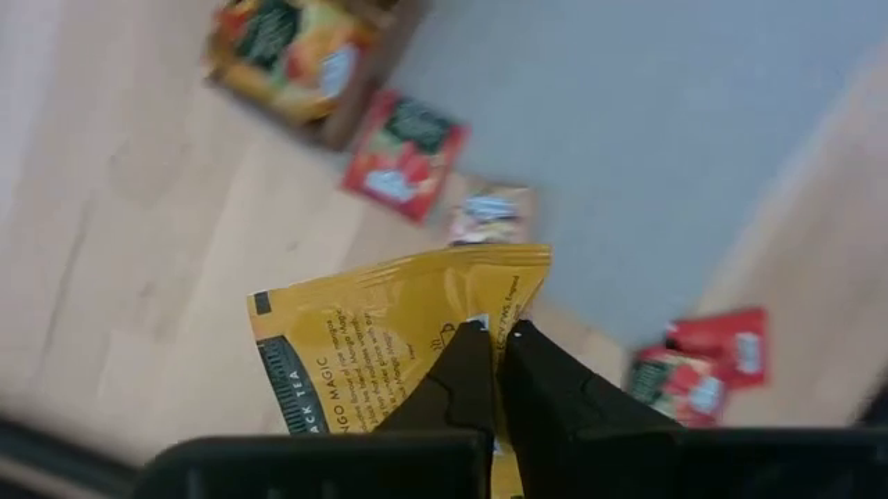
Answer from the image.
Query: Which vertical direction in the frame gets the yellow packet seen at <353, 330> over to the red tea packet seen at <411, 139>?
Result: up
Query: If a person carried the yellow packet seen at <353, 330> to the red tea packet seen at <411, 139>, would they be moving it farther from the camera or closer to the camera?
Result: farther
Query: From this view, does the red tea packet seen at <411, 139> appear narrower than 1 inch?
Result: no
